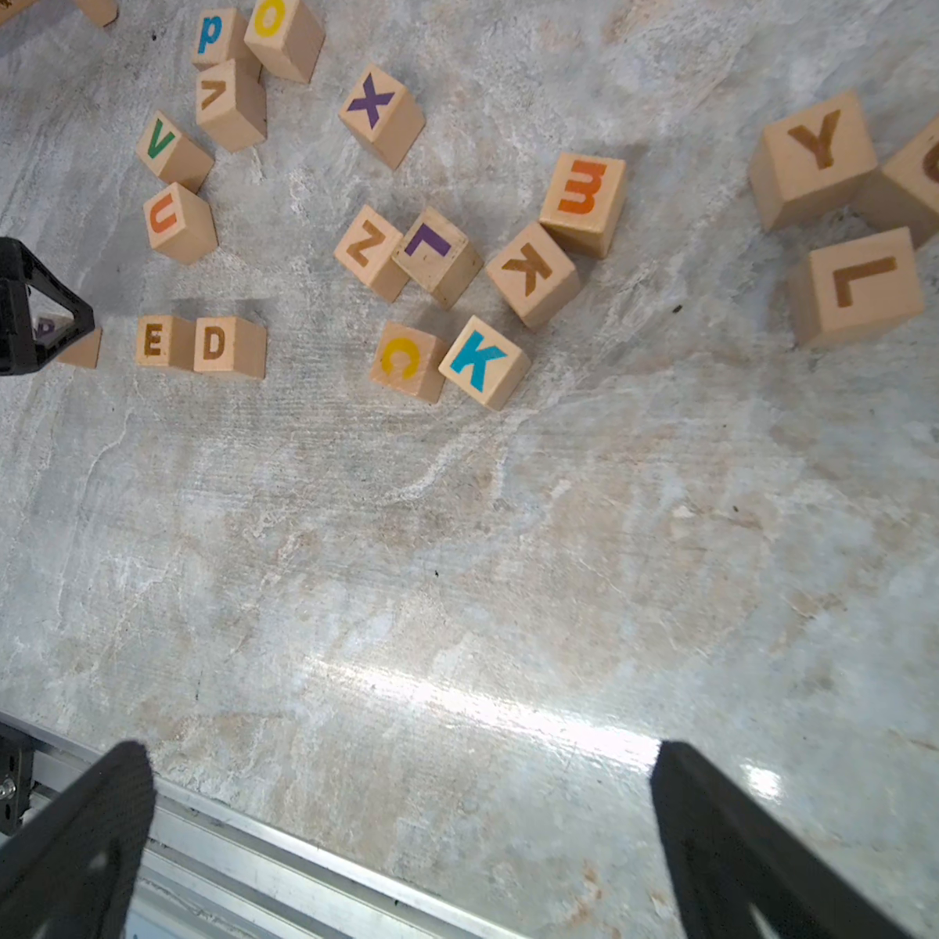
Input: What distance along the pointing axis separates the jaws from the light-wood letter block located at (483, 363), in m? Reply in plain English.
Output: Looking down the gripper's axis, the fingertips are behind the light-wood letter block located at (483, 363) by 0.18 metres.
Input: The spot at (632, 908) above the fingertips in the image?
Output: No.
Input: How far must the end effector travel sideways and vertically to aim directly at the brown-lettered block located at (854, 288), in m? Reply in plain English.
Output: You point straight at the brown-lettered block located at (854, 288) after moving 0.16 metres right and 0.06 metres up.
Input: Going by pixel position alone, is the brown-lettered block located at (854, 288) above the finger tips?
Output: Yes.
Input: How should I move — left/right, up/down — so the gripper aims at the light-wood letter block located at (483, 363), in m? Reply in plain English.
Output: Before approaching the light-wood letter block located at (483, 363), the arm must first move 0.03 metres right and 0.02 metres up.
